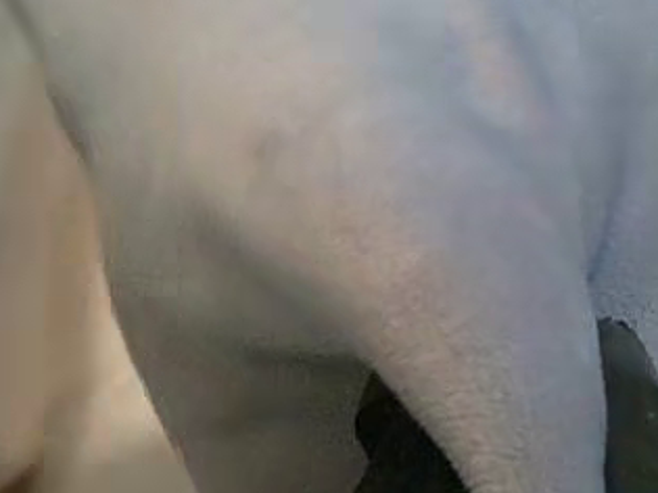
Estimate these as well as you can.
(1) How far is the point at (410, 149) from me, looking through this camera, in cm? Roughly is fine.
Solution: 7 centimeters
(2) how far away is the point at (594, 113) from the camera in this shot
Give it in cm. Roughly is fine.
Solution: 10 centimeters
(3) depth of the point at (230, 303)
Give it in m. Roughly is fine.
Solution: 0.09 meters
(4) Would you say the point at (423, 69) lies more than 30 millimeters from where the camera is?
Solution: yes
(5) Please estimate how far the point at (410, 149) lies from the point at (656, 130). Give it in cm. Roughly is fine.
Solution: 5 centimeters
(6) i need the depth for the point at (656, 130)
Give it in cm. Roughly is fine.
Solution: 11 centimeters
